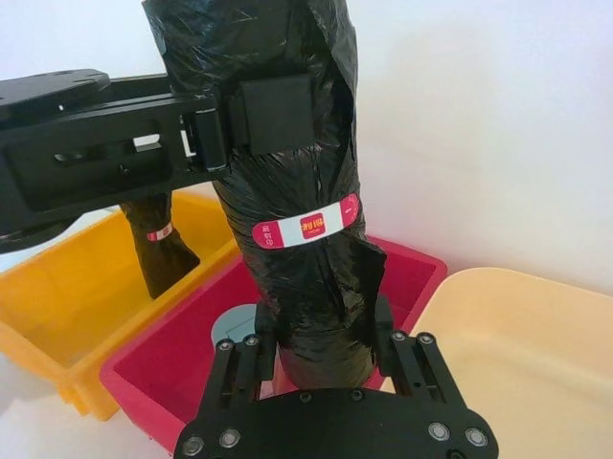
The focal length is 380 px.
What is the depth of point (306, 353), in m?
0.14
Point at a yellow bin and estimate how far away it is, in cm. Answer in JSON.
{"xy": [75, 301], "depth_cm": 41.4}
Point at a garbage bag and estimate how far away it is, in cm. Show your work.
Pixel: (165, 257)
Edge pixels: (136, 251), (180, 237)
Span in pixels = sqrt((180 - 136)^2 + (251 - 237)^2) = 46 px
Physical span ≈ 4.4 cm
Depth = focal length * physical span / span in pixels = 380 * 4.4 / 46 = 36.3 cm
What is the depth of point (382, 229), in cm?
39.0
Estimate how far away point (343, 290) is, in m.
0.12
